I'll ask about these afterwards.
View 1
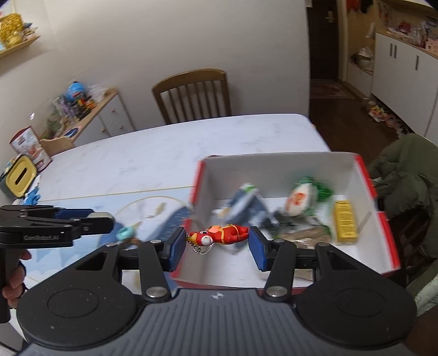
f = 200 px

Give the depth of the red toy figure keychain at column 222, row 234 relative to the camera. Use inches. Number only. 5.2
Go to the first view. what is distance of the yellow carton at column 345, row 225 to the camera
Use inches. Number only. 11.3
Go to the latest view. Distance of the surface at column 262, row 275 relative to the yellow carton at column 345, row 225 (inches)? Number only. 6.3
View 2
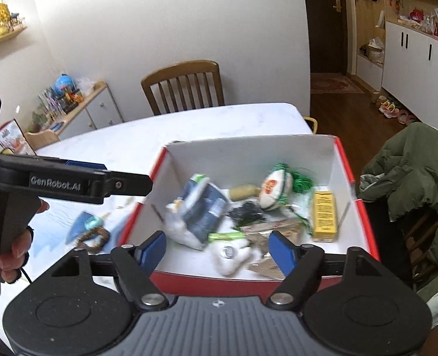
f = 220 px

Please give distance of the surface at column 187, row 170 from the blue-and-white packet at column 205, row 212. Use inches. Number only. 3.5
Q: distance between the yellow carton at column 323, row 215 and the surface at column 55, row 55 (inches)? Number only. 67.4
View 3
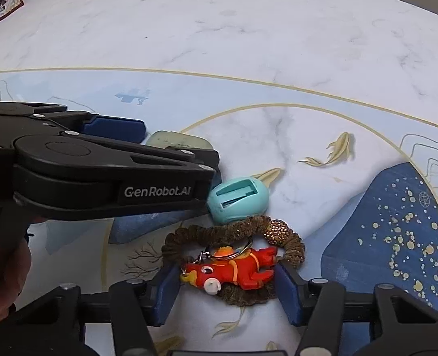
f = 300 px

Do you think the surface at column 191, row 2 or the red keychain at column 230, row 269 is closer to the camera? red keychain at column 230, row 269
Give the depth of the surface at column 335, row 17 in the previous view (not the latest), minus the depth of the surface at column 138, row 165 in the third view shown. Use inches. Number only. 71.4
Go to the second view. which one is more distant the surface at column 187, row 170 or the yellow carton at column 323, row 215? surface at column 187, row 170
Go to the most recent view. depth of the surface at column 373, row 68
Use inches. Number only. 10.6
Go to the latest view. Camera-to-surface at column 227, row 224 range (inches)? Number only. 7.1
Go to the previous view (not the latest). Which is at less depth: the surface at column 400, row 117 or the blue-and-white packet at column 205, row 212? blue-and-white packet at column 205, row 212
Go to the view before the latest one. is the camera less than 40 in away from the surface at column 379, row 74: No.
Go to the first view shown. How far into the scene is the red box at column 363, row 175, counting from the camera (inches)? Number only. 10.3
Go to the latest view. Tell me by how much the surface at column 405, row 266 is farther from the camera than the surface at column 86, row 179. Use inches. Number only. 2.9
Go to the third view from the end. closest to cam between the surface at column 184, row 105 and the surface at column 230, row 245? surface at column 230, row 245
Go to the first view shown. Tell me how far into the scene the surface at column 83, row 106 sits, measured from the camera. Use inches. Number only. 39.9
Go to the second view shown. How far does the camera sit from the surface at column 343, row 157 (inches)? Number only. 10.3
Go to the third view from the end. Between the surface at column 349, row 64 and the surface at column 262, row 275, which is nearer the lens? surface at column 262, row 275
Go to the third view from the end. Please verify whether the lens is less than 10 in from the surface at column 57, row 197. No.
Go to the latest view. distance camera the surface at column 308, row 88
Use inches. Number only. 10.1
